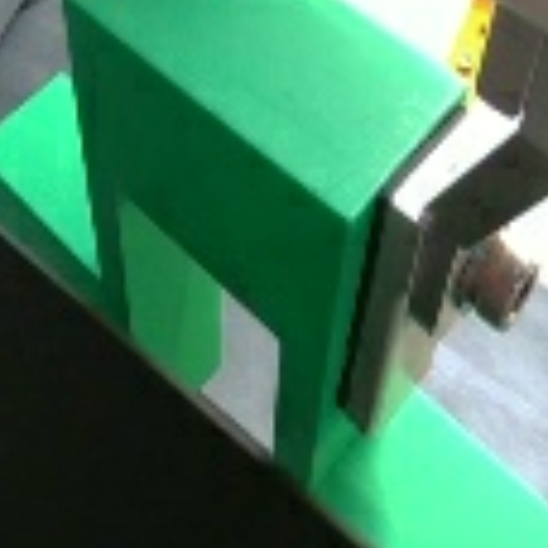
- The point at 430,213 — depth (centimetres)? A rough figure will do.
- about 11 cm
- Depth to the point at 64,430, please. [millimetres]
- about 142 mm
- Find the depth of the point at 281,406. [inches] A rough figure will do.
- about 5 in
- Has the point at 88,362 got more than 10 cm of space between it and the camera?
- yes
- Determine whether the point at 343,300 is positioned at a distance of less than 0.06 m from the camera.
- no
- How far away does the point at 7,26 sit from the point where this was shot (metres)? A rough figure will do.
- about 0.60 m
